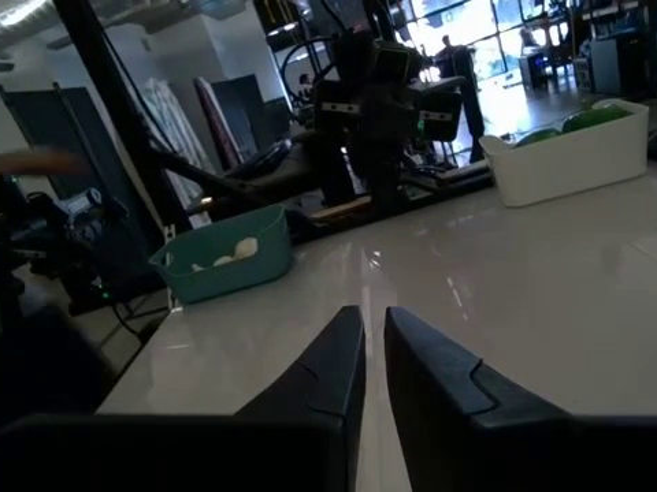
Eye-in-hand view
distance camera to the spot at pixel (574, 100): 386.5 centimeters
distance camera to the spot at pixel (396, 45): 55.2 centimeters
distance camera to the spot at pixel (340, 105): 55.8 centimeters
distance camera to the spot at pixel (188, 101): 480.6 centimeters
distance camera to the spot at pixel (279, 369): 43.6 centimeters
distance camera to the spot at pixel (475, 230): 58.0 centimeters
